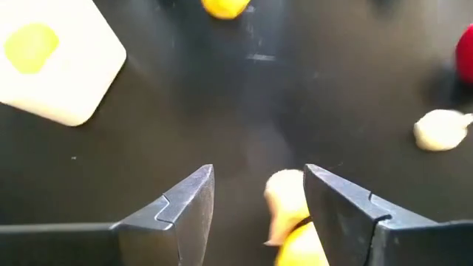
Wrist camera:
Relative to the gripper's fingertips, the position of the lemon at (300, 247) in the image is lower.
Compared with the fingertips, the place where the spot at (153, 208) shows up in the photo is lower.
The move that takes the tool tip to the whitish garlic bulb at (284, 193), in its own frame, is 0.025 meters to the right, 0.059 meters down and 0.071 meters forward.
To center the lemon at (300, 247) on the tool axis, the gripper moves 0.034 meters to the right and 0.086 meters down.
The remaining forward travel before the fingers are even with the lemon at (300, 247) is 0.041 meters.
